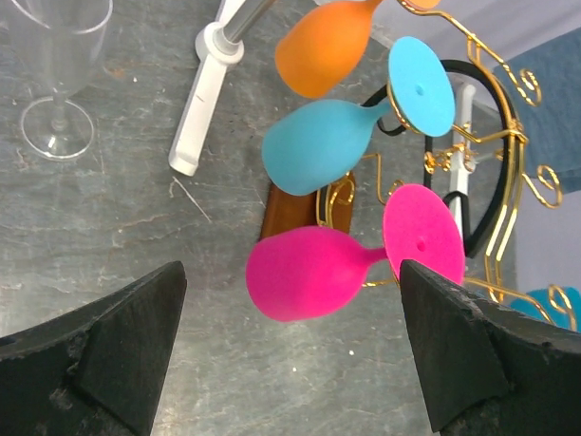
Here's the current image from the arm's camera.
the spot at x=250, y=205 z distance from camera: 19.0 inches
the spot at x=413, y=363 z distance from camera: 23.2 inches
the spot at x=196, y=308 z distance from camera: 16.7 inches
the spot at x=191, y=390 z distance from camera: 16.0 inches
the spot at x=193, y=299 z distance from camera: 16.7 inches
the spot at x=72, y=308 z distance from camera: 14.2 inches
